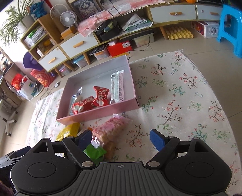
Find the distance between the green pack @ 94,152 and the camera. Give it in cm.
around 19.8 centimeters

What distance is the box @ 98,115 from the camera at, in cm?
around 29.2 centimeters

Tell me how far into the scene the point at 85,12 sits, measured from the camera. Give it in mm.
around 837 millimeters

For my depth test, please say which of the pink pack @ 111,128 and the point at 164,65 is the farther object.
the point at 164,65

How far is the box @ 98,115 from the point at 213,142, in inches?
around 11.1 inches

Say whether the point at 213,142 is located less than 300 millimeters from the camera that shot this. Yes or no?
yes

